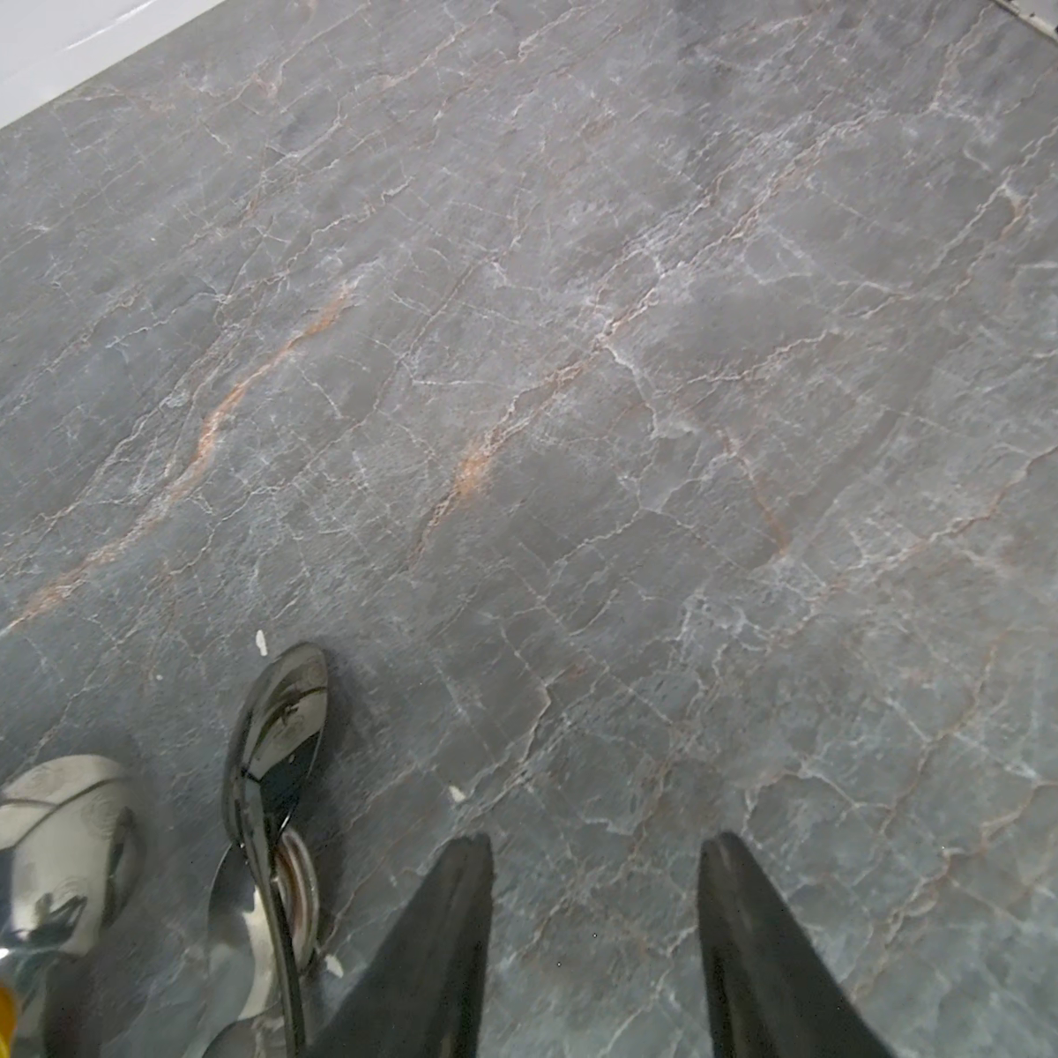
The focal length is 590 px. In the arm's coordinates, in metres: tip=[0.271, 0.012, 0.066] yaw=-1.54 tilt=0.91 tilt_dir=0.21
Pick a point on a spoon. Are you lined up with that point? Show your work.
Spoon: pixel (55, 850)
Spot straight below the gripper: (649, 848)
Offset right in the picture ≈ -0.180 m
Offset up in the picture ≈ -0.003 m
Picture right, in the arm's axes = (cos(yaw), sin(yaw)) = (cos(-1.54), sin(-1.54)) = (0.031, -1.000)
Picture up, in the arm's axes = (-sin(yaw), cos(yaw)) = (1.000, 0.031)
Move = offset right × picture right + offset up × picture up = -0.180 × (0.031, -1.000) + (-0.003) × (1.000, 0.031) = (-0.009, 0.180) m
Target = tip + move = (0.271, 0.012) + (-0.009, 0.180) = (0.262, 0.192) m
Length of the move = √((-0.009)² + 0.180²) = 0.180 m
Lined up (within 0.02 m)? 0.180 ≥ 0.02, so no
